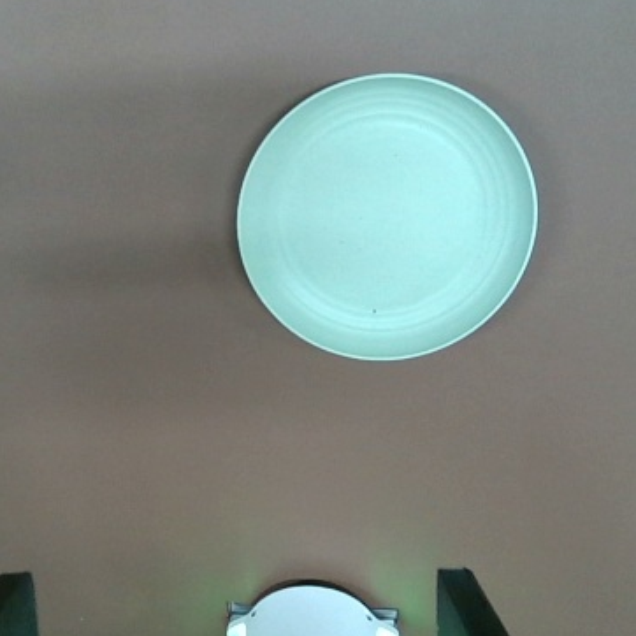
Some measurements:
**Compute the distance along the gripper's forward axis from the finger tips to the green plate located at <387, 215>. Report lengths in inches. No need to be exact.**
About 15 inches, forward only.

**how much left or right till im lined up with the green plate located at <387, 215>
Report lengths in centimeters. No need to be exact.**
10 centimeters right or so.

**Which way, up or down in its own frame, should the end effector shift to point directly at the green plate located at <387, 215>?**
The gripper should go up.

